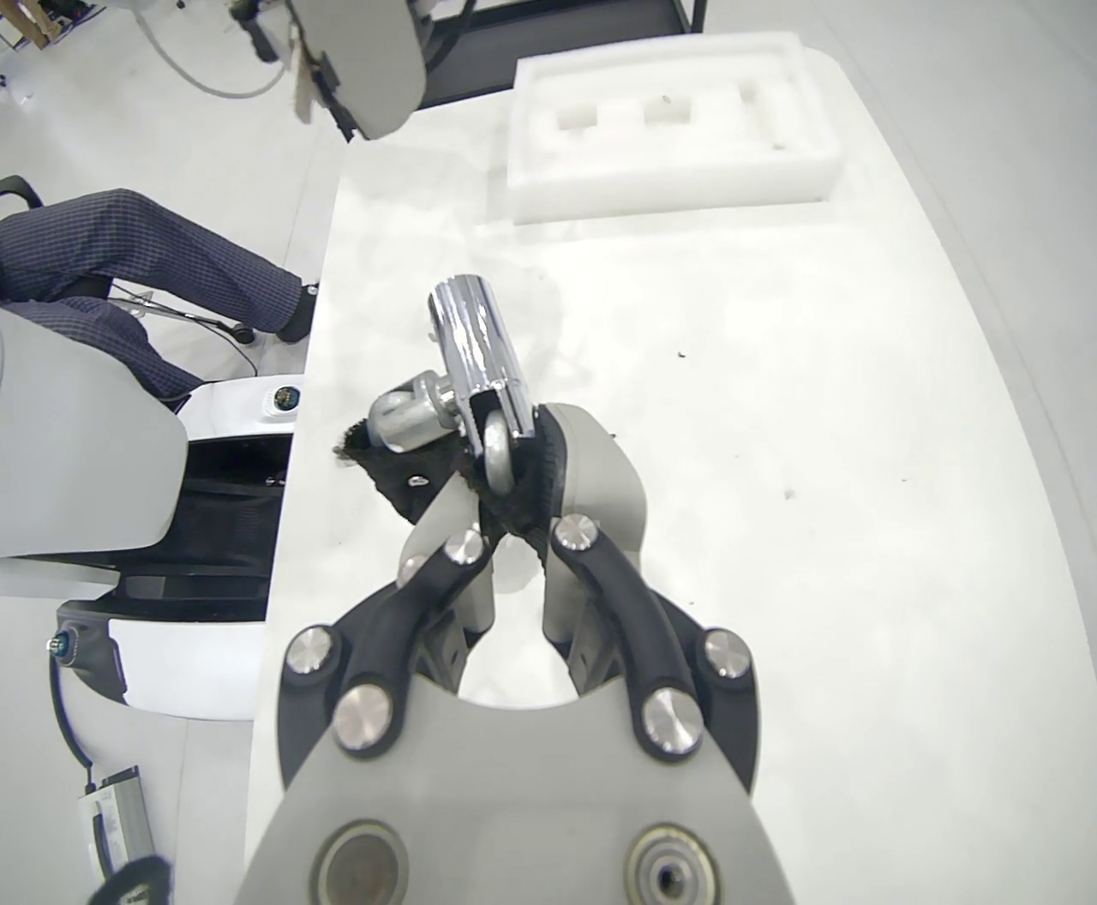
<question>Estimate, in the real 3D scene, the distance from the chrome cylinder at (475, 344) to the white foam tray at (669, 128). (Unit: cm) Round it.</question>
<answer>About 43 centimeters, straight-line.</answer>
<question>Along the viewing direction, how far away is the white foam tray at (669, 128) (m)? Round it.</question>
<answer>I'd say 0.38 meters.</answer>
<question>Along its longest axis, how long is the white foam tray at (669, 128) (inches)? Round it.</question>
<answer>around 12 inches</answer>
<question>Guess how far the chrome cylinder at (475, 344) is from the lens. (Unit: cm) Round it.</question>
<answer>10 centimeters, roughly.</answer>
